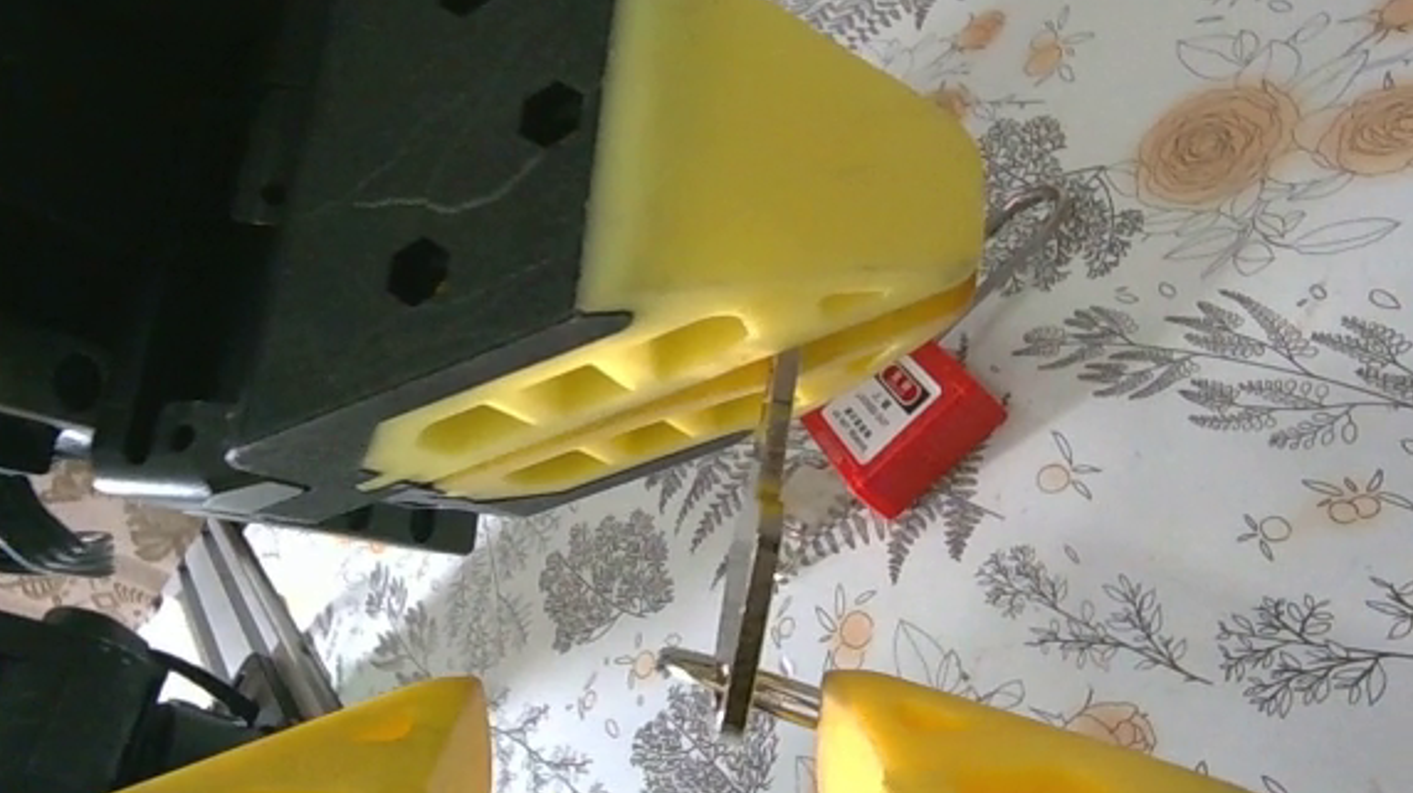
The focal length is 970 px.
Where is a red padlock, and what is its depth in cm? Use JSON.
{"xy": [907, 426], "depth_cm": 26.2}
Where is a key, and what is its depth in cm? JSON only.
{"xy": [762, 505], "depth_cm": 8.8}
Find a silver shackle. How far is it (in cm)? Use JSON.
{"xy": [1031, 221], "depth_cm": 29.5}
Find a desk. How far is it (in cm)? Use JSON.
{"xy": [1228, 62], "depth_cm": 27.2}
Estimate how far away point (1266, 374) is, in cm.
22.2
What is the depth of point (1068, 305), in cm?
27.0
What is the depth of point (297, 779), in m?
0.072
